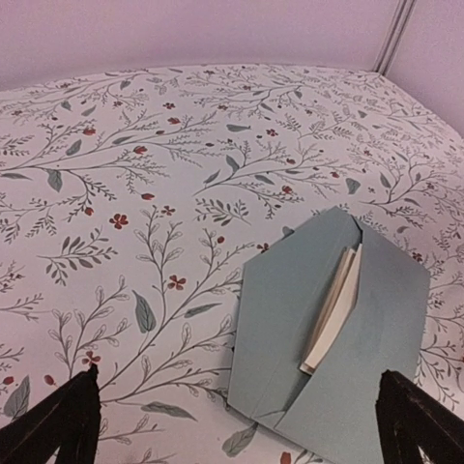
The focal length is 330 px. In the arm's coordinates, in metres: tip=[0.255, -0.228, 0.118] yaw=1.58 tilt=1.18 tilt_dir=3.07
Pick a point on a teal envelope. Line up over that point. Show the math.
Teal envelope: pixel (323, 410)
Where the gripper would land: (201, 431)
Error right in the image ~ 0.077 m
Error up in the image ~ 0.013 m
Image right, in the arm's axes = (cos(yaw), sin(yaw)) = (cos(1.58), sin(1.58)) = (-0.009, 1.000)
Image up, in the arm's axes = (-sin(yaw), cos(yaw)) = (-1.000, -0.009)
Move = error right * image right + error up * image up = 0.077 * (-0.009, 1.000) + 0.013 * (-1.000, -0.009) = (-0.014, 0.077) m
New position = tip + move = (0.255, -0.228) + (-0.014, 0.077) = (0.241, -0.151) m
Distance to move = sqrt((-0.014)**2 + 0.077**2) = 0.078 m
Already lined up (within 0.02 m)? 0.078 >= 0.02, so no
